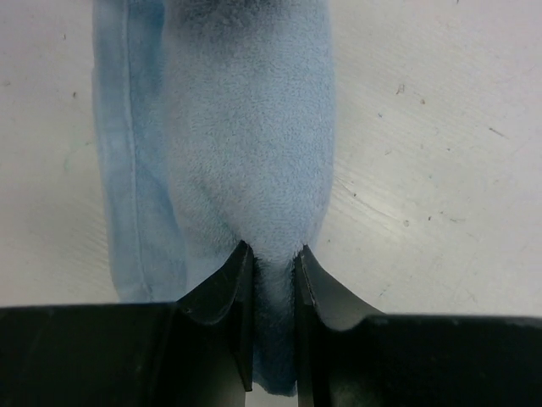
Prompt: Could you estimate how far the blue towel at (215, 91) is from the fingertips of the gripper in cm? A rough figure will do. Format: JSON
Response: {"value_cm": 8}

